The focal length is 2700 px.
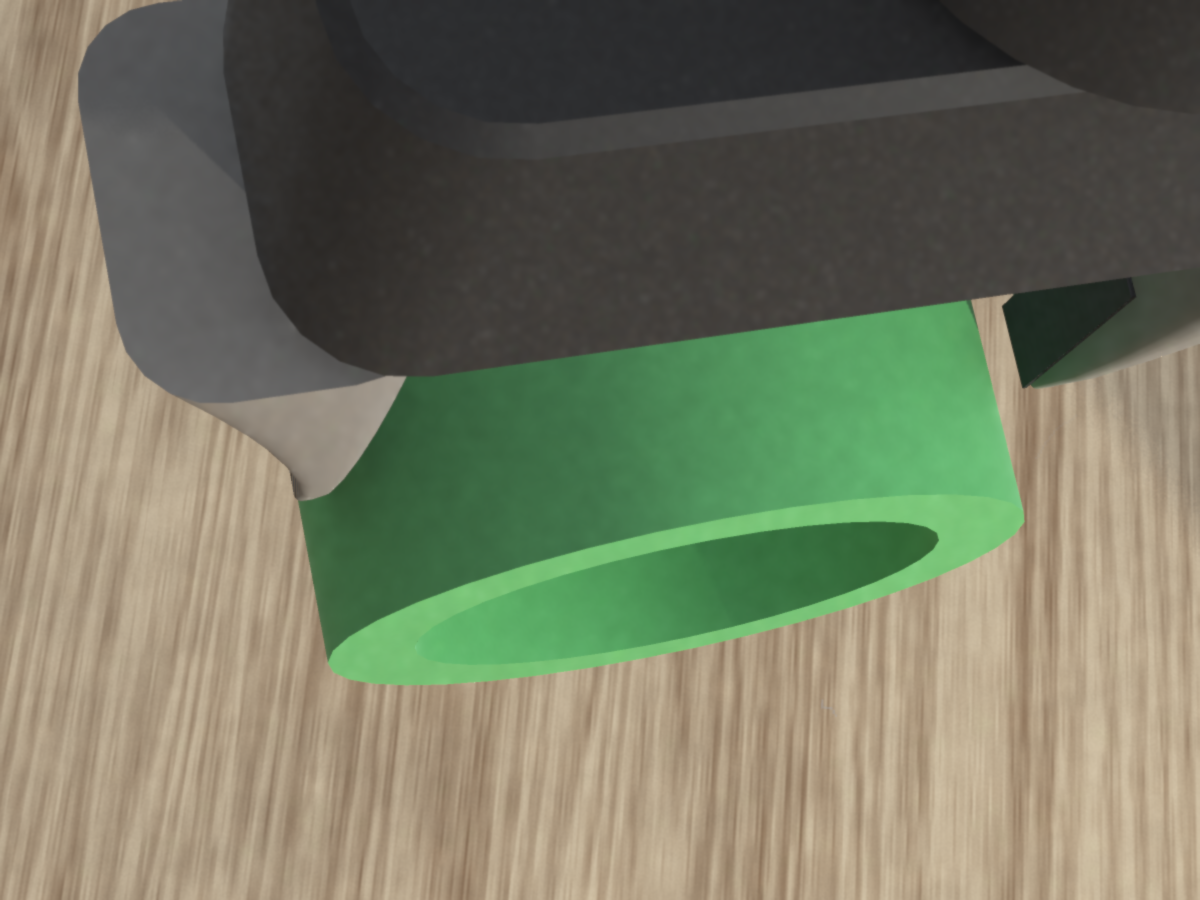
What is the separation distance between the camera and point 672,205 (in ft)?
0.705

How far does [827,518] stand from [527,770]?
0.375 meters

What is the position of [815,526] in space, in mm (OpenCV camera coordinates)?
(33, 12, 417)

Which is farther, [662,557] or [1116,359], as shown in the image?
[662,557]

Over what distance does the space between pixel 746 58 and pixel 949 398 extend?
0.163 metres

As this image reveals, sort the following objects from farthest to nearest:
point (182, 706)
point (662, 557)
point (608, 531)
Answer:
point (182, 706) > point (662, 557) > point (608, 531)

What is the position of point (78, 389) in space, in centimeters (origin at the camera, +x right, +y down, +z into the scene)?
(-14.4, -1.7, 74.6)

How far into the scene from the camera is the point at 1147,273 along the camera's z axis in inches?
10.50

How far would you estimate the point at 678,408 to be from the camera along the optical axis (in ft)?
1.115

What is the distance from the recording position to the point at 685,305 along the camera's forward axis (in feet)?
0.800

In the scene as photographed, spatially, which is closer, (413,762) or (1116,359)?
(1116,359)

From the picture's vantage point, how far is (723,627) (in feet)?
1.383

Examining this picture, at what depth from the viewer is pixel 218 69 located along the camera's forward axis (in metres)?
0.262

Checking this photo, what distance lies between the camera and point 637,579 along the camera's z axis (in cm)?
42.4

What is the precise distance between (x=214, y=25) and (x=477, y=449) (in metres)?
0.094

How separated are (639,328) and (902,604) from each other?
0.506 metres

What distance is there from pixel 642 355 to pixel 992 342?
1.489 ft

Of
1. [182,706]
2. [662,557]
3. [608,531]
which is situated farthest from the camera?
[182,706]

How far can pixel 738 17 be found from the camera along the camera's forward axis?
202mm

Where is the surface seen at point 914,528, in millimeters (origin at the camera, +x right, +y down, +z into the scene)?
(46, 12, 397)

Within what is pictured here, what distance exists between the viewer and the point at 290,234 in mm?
232
